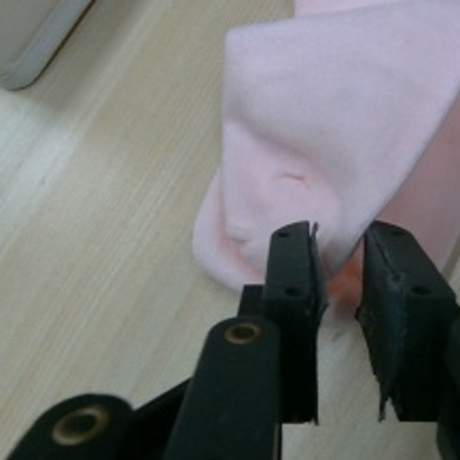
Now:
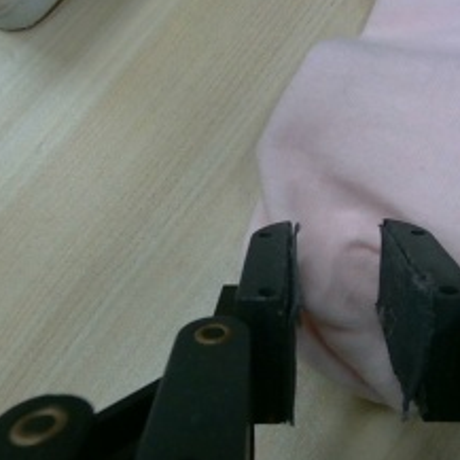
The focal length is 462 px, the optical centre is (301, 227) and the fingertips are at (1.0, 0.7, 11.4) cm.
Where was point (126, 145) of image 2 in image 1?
[107, 169]
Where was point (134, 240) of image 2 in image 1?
[117, 244]
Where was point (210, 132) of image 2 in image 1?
[171, 149]
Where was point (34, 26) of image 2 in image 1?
[34, 83]
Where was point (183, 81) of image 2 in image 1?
[148, 110]
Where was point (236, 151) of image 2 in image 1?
[191, 162]
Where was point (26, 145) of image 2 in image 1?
[33, 179]
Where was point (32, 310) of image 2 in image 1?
[45, 309]
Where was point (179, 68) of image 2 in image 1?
[144, 101]
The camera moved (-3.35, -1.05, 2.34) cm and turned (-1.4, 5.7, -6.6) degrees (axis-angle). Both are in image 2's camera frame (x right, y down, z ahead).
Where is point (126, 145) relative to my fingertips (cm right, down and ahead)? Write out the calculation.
Same point in image 1: (107, 169)
Lens distortion: small
With the camera's turn undone = (107, 169) rotated by (1.4, -5.7, 6.6) degrees = (59, 129)
Parallax in x = 59 - 126 = -67 px
Pixels from centre = 59 - 301 = -242 px
Depth = (focal length · move right - pixels from centre · move ahead) / parallax = (462 · (-3.35) - (-242) · 2.34) / (-67) = (-1547.7 - (-566.28)) / (-67) = -981.42 / (-67) = 14.6 cm
Right of the camera = (x - centre x) · depth / focal length = (126 - 301) · 14.6 / 462 = -5.5 cm
Down from the camera = (y - centre y) · depth / focal length = (145 - 227) · 14.6 / 462 = -2.6 cm
Offset = (right, down, depth) - fingertips = (-5.5, -2.6, 14.6) - (1.0, 0.7, 11.4) = (-6.5, -3.3, 3.2) cm
Would closing now pinch that exact spot? no
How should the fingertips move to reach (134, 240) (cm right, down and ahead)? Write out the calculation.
Same point in image 1: (117, 244)
Lens distortion: small
With the camera's turn undone = (117, 244) rotated by (1.4, -5.7, 6.6) degrees = (61, 208)
Parallax in x = 61 - 134 = -73 px
Pixels from centre = 61 - 301 = -240 px
Depth = (focal length · move right - pixels from centre · move ahead) / parallax = (462 · (-3.35) - (-240) · 2.34) / (-73) = (-1547.7 - (-561.6)) / (-73) = -986.1 / (-73) = 13.5 cm
Right of the camera = (x - centre x) · depth / focal length = (134 - 301) · 13.5 / 462 = -4.9 cm
Down from the camera = (y - centre y) · depth / focal length = (240 - 227) · 13.5 / 462 = 0.4 cm
Offset = (right, down, depth) - fingertips = (-4.9, 0.4, 13.5) - (1.0, 0.7, 11.4) = (-5.9, -0.3, 2.1) cm
Would closing now pinch that exact spot? no
